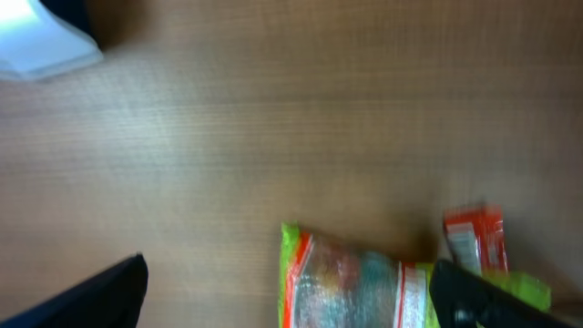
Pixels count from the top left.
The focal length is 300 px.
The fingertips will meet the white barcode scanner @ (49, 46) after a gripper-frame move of 160 mm to the left, 61 mm up and 137 mm forward.
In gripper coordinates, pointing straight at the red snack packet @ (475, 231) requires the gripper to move down.
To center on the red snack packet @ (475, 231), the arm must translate right.
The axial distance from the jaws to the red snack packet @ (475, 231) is 97 mm.
